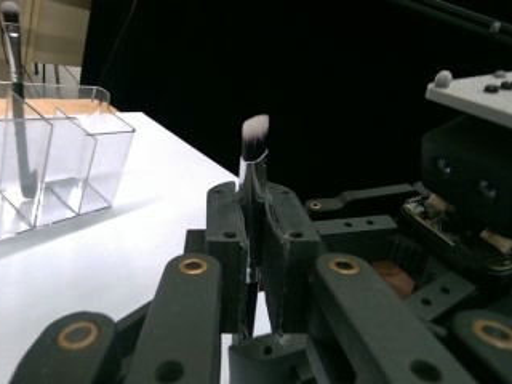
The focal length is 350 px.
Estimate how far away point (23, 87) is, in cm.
26.0
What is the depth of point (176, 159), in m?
0.502
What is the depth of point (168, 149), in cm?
51.8
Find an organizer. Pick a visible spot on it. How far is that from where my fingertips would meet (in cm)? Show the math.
Where the fingertips would meet: at (244, 211), depth ~ 11.2 cm
Organizer: at (34, 149), depth ~ 23.7 cm
Forward = object depth - fingertip depth = 23.7 - 11.2 = 12.5 cm
Right of the fingertips ~ -13.2 cm
Down from the fingertips ~ -3.5 cm
Total distance = sqrt(forward**2 + right**2 + down**2) = sqrt(12.5**2 + (-13.2)**2 + (-3.5)**2) = 18.5 cm
